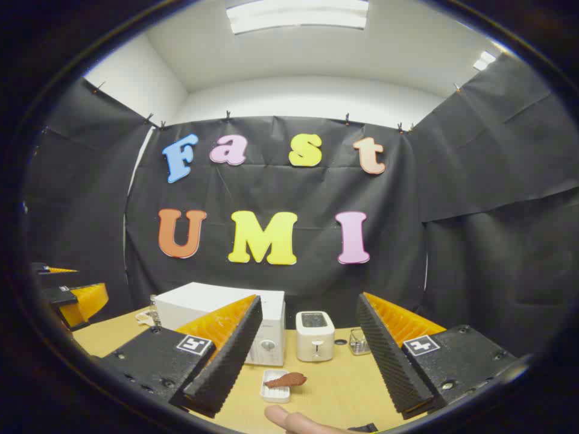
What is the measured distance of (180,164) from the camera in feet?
3.313

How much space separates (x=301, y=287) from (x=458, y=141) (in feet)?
3.900

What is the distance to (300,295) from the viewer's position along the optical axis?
904 mm

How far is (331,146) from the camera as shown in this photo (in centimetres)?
110.3

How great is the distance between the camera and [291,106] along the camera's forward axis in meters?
1.284

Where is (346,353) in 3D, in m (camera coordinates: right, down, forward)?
(0.204, 0.589, 0.540)

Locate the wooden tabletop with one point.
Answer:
[339, 386]

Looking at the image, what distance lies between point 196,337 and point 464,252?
0.959m

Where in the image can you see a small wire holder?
(359, 343)

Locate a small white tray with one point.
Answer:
[274,393]

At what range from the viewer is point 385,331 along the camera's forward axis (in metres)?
0.080

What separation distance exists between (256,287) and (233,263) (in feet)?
0.608

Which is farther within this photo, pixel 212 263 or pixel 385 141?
pixel 385 141

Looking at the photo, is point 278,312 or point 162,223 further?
point 162,223

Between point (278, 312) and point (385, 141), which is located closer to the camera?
point (278, 312)

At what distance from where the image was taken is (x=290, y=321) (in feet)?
2.845

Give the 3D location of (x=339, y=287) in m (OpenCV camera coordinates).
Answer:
(0.251, 0.404, 0.900)

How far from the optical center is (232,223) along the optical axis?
1007 mm

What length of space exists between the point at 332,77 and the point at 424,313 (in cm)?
233.8

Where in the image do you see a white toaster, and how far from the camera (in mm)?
(314, 334), 496 mm

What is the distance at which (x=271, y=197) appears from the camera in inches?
41.07
